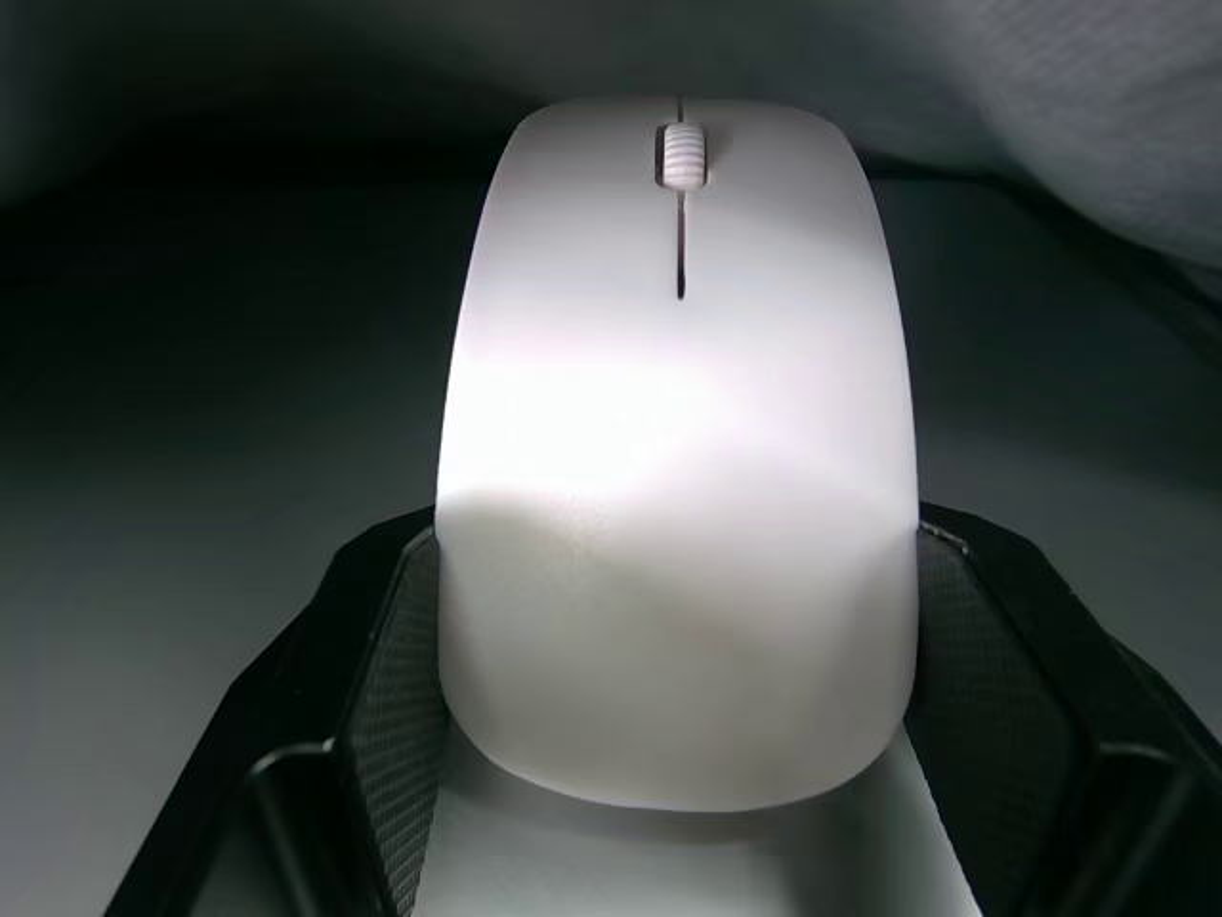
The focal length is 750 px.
How broad is the small white glossy oval mouse at x=673, y=438? Spell it out.
five centimetres
How long is the small white glossy oval mouse at x=673, y=438 in actual size? Spell it out.
nine centimetres
